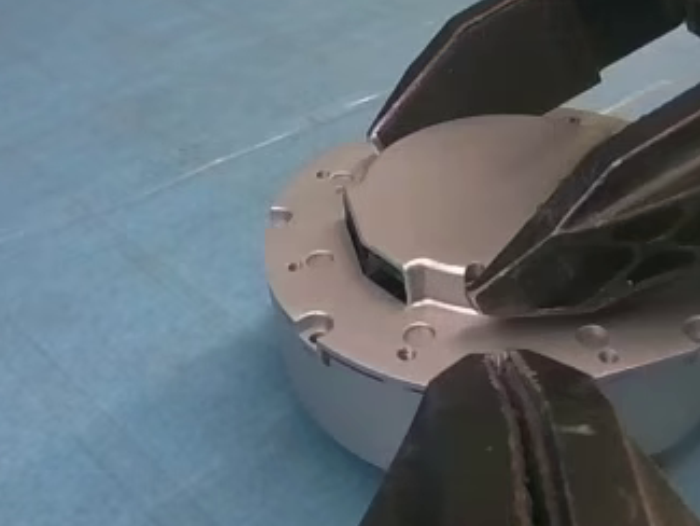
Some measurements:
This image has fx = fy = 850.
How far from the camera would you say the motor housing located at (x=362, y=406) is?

14.0 cm.

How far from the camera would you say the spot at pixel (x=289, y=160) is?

26.8 cm.

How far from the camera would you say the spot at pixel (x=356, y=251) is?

15.5 cm.

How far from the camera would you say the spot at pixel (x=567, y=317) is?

13.8 cm.

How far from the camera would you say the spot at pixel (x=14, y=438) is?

18.1 cm.

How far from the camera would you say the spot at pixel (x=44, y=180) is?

27.0 cm.

